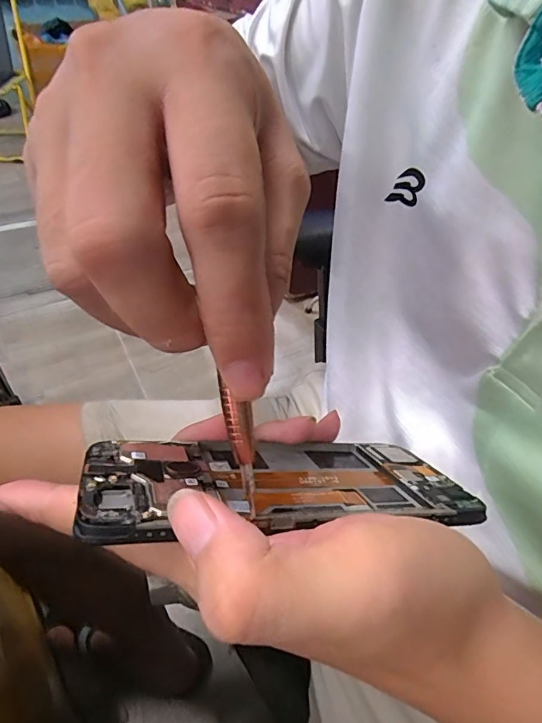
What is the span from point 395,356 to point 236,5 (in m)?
1.20

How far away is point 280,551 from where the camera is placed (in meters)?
0.12

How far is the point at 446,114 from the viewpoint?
233 mm

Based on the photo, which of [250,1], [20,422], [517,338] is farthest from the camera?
[250,1]

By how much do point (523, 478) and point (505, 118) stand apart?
0.17 m

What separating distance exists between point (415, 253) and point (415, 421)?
4.00 inches

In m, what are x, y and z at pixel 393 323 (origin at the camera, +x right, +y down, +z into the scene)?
(0.076, -0.024, 0.291)

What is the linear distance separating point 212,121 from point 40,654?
0.83 m

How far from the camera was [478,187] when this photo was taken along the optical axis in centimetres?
22.5

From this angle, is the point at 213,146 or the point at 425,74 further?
the point at 425,74

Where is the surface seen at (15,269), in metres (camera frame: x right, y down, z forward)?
(-0.847, -0.304, 1.548)

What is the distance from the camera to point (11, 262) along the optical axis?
1.60m

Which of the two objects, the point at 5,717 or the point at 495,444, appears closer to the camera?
the point at 495,444

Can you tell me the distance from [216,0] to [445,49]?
1.30 meters

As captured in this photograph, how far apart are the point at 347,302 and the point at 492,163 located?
113mm

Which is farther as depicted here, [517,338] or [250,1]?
[250,1]

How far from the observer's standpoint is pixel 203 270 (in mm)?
116

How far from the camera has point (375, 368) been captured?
0.30 metres

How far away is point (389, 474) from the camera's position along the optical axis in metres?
0.21

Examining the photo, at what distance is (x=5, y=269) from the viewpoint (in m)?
1.54

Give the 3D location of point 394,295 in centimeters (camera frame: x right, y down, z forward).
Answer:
(7.5, -4.0, 28.5)

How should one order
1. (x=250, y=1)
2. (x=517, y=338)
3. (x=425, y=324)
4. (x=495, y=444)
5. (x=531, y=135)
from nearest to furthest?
(x=531, y=135) < (x=517, y=338) < (x=495, y=444) < (x=425, y=324) < (x=250, y=1)

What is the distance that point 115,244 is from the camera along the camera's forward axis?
105 mm
